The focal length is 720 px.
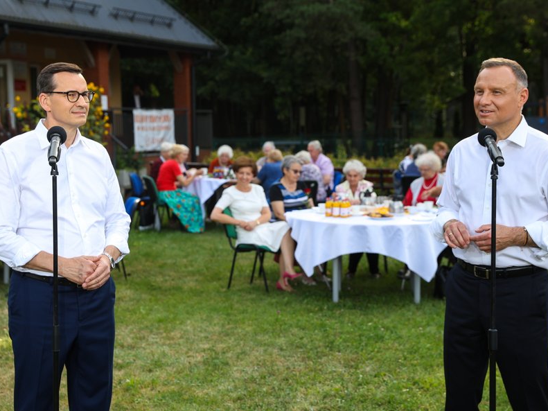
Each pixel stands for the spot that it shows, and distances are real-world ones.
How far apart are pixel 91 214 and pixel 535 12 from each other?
23.5m

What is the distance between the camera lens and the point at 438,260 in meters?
7.64

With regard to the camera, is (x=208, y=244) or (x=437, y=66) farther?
(x=437, y=66)

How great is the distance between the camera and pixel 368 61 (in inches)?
1137

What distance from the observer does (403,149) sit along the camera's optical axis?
2349 cm

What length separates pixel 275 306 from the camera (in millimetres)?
7071

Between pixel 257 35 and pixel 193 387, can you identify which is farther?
pixel 257 35

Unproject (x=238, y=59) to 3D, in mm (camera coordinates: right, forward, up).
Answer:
(-1381, 28187, 5716)

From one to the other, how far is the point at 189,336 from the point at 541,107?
18.3 metres

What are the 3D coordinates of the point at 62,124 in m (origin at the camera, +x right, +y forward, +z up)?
(-0.88, 2.99, 0.34)

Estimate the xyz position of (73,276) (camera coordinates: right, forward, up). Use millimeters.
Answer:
(-801, 2881, -285)

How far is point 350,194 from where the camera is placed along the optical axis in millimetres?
8530

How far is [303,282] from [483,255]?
5.23 metres

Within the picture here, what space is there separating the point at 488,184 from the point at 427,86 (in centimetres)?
2966

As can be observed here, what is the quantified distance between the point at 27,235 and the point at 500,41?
27.9m

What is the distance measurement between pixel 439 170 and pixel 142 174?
1066cm

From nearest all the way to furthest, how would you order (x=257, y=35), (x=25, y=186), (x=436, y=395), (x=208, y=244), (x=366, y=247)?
(x=25, y=186), (x=436, y=395), (x=366, y=247), (x=208, y=244), (x=257, y=35)

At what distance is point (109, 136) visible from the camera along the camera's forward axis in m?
16.9

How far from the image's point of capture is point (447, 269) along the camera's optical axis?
7.31 metres

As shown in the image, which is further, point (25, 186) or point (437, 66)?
point (437, 66)

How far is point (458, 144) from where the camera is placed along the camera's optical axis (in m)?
3.14

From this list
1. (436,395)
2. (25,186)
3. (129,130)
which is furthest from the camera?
(129,130)

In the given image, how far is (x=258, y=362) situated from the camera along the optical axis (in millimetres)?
5380
